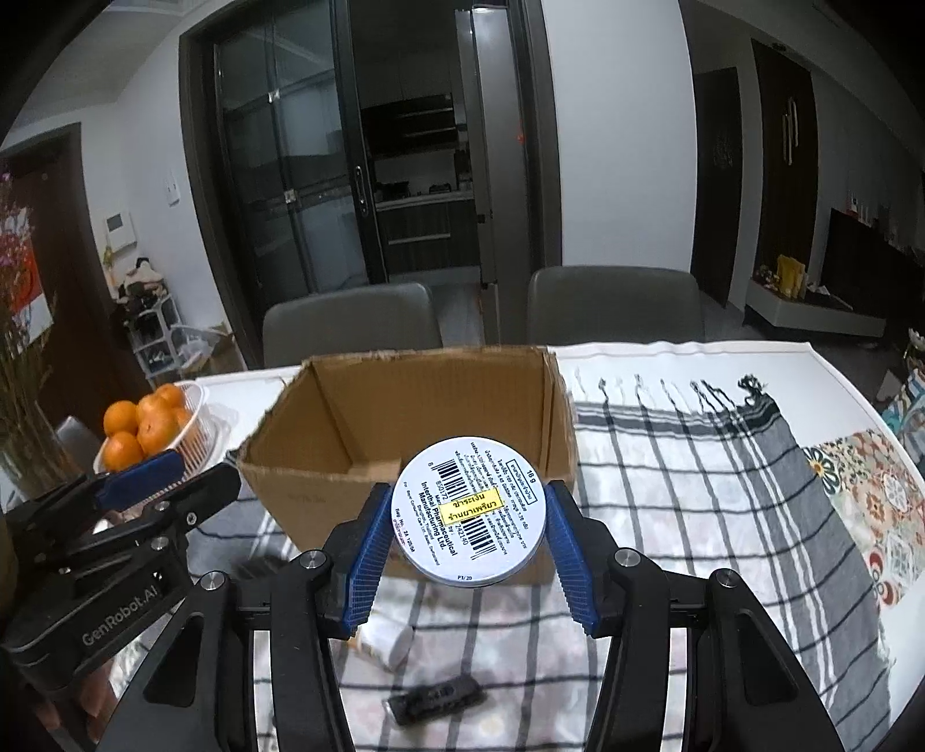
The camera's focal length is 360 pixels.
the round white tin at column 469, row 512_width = 4.6 cm
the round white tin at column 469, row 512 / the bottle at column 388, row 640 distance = 19.0 cm
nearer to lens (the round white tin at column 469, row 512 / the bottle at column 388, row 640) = the round white tin
